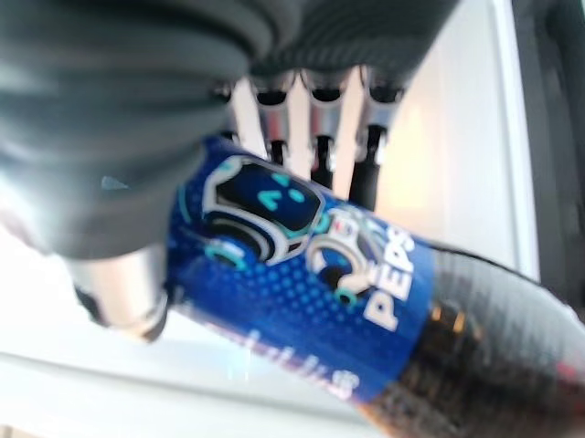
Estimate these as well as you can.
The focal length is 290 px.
Can you tell how far point (x=283, y=189) is from the camera? [inches]

3.5

I'd like to know which is nearer the camera: point (x=215, y=251) or point (x=67, y=72).

point (x=67, y=72)

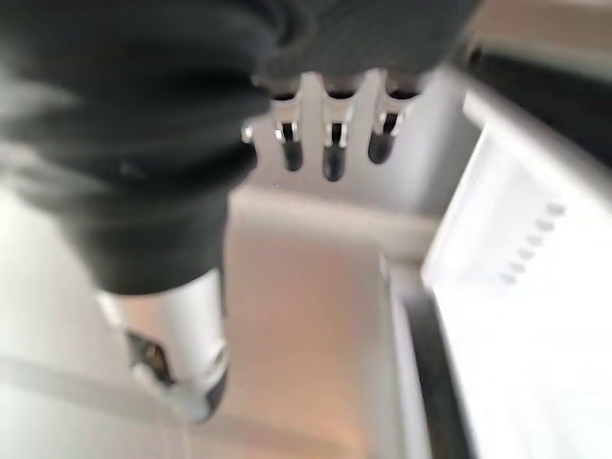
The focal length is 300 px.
Can you tell how far point (x=113, y=242) is from the camera? [inches]

2.9

I'd like to know which is nearer the camera: point (x=93, y=90) or point (x=197, y=398).

point (x=93, y=90)

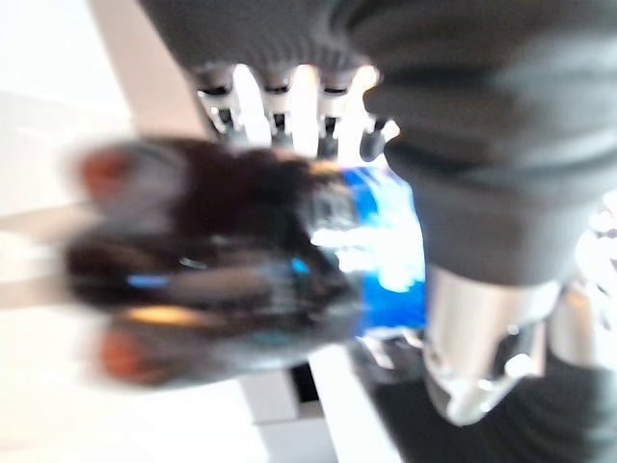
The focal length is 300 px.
Can you tell how far point (x=468, y=211) is from the camera? [inches]

2.5

I'd like to know which is nearer the camera: point (x=523, y=180) or point (x=194, y=226).

point (x=523, y=180)

